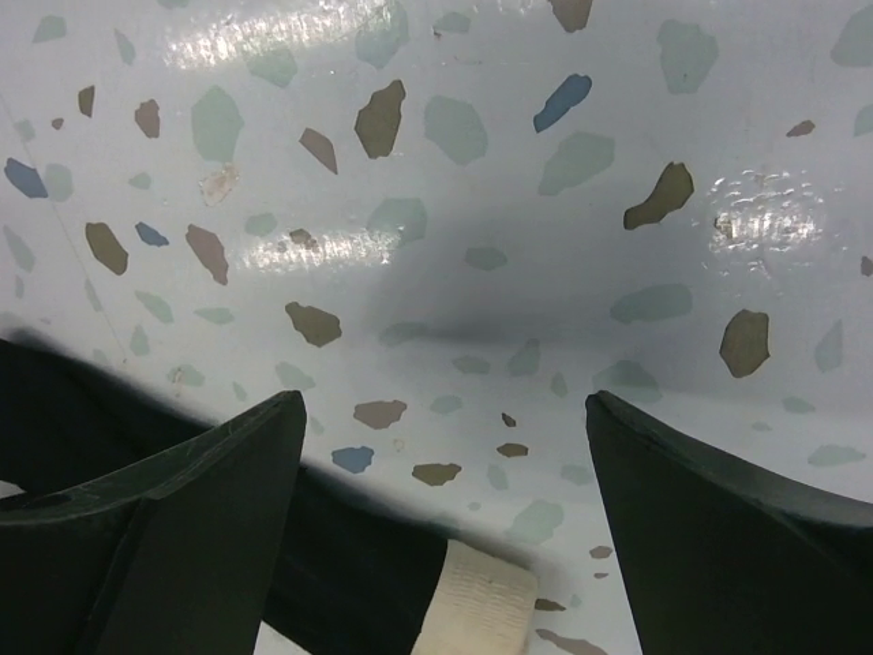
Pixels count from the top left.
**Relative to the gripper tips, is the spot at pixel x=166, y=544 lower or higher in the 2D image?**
Lower.

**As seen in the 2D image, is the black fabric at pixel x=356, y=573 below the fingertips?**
Yes.

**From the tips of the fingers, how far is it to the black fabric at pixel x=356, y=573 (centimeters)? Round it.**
Approximately 11 cm.

